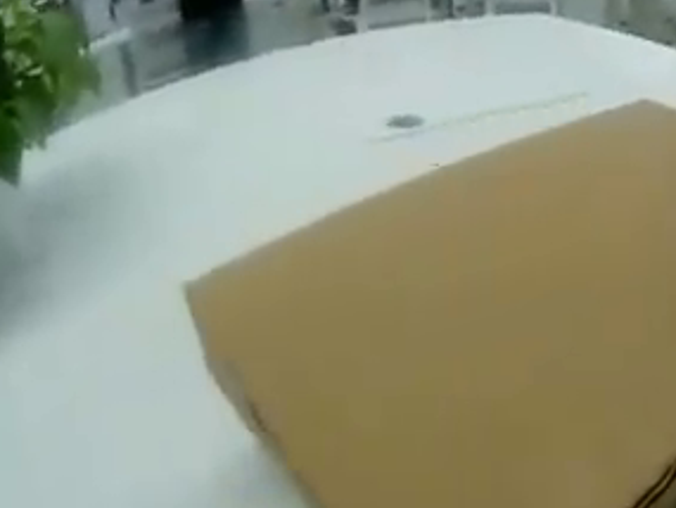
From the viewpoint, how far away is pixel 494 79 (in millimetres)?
632

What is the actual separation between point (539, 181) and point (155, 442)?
0.223 meters

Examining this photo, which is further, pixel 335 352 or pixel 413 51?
pixel 413 51

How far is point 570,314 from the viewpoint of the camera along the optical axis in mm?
123

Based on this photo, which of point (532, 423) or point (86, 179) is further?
point (86, 179)

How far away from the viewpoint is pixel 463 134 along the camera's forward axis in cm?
48.3

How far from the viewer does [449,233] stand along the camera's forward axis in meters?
0.161

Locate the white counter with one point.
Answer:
(3,461)

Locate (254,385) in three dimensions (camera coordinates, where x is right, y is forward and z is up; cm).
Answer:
(-2.3, 12.8, -3.3)

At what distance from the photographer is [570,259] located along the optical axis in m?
0.141

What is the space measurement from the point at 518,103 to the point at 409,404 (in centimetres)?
52.0

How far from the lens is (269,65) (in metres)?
0.893

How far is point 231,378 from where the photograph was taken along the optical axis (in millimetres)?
139

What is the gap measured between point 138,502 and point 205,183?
0.333 m

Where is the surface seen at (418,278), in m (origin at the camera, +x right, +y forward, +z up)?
(0.024, 0.146, -0.007)

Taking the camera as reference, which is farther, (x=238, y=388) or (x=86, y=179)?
(x=86, y=179)

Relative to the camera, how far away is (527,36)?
2.870ft

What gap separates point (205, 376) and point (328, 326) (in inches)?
6.28
